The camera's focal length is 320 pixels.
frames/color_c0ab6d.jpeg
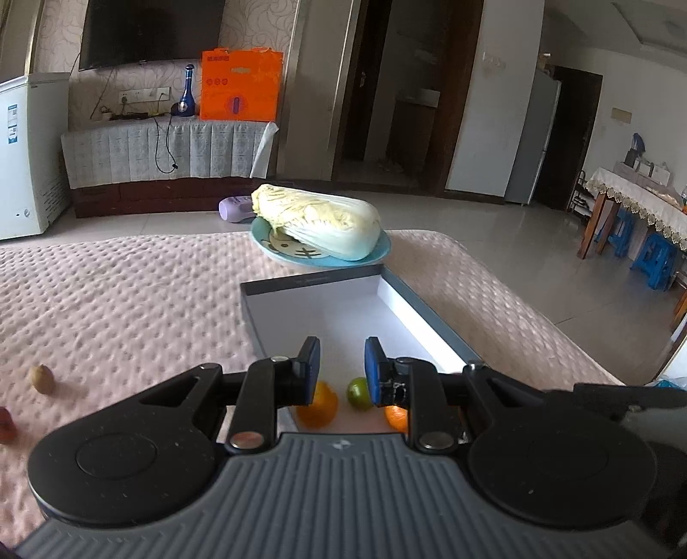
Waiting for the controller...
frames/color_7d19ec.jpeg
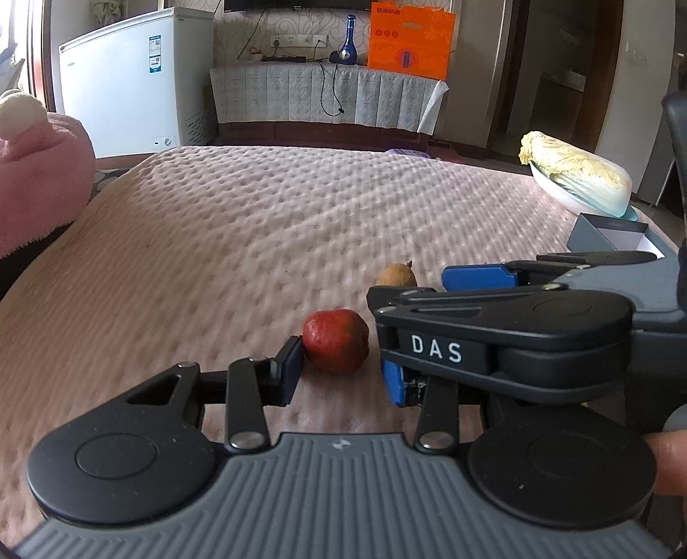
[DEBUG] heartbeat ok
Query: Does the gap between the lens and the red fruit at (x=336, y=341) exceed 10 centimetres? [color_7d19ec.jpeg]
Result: Yes.
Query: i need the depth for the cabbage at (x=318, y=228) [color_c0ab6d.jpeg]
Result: 42.6 centimetres.
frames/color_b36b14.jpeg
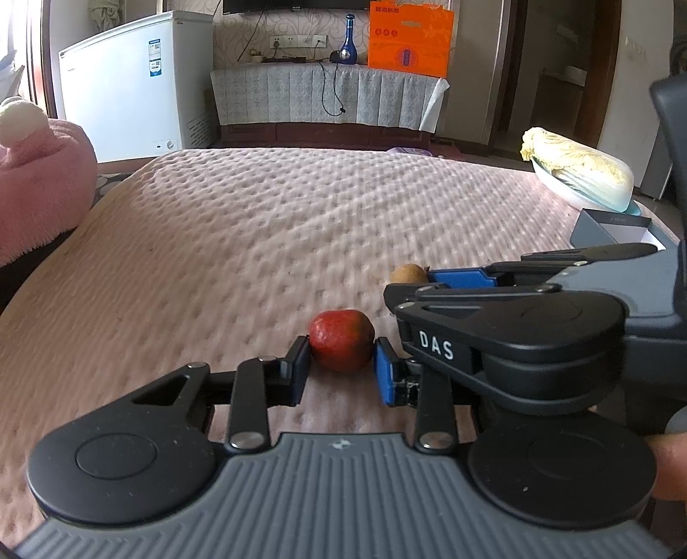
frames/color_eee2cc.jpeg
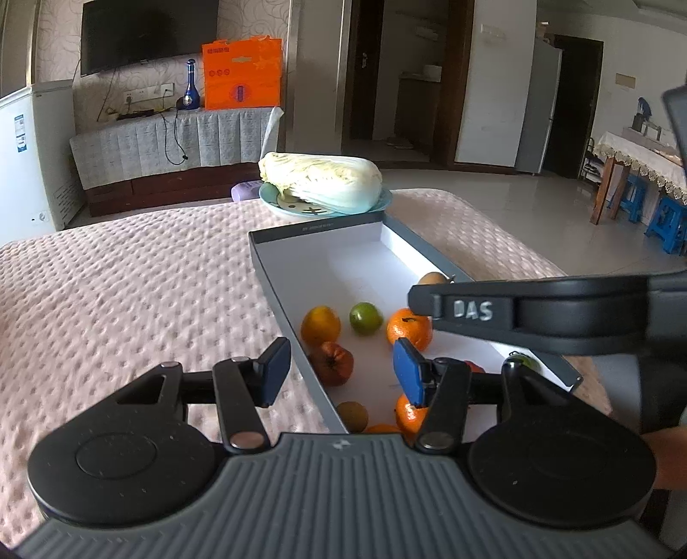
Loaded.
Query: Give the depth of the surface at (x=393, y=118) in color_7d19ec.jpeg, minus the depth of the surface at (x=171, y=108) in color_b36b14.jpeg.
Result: 25.6 centimetres.
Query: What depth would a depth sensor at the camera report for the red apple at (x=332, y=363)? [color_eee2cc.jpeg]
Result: 21.0 centimetres.
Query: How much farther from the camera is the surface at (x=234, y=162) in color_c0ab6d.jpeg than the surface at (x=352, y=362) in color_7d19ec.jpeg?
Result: 140.8 centimetres.
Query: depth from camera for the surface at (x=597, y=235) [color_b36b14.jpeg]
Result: 24.1 centimetres.
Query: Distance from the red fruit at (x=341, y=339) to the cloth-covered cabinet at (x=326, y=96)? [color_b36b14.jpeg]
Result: 160.4 centimetres.
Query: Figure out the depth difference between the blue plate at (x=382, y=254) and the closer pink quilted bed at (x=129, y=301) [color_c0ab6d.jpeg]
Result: 13.2 centimetres.
